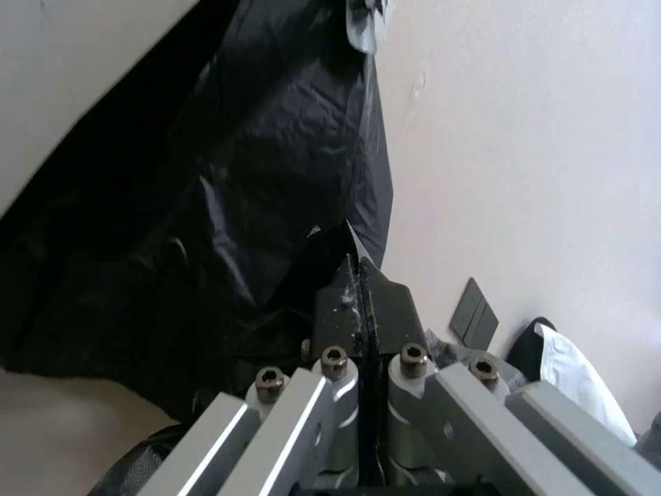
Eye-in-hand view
**Question:** Camera-wise, point [75, 127] or point [370, 276], which is closer?
**Answer:** Point [370, 276].

**Question:** What's the range from the camera to point [49, 424] in centimetres?
**Answer:** 24.4 cm.

**Question:** When you look at this photo, can you tell me which of the two, point [393, 301] or point [396, 229], is positioned farther away from the camera that took it?
**Answer:** Point [396, 229].

**Question:** Relative to the camera, is point [79, 452] nearer than point [531, 315]? (yes/no)
**Answer:** Yes.

**Question:** If you stretched a string from point [393, 301] straight to point [49, 424], how long would it be in centimetres?
**Answer:** 27.1 cm.

**Question:** how far is point [370, 276] from point [396, 229] in real life
In centimetres, please.
**Answer:** 21.4 cm.

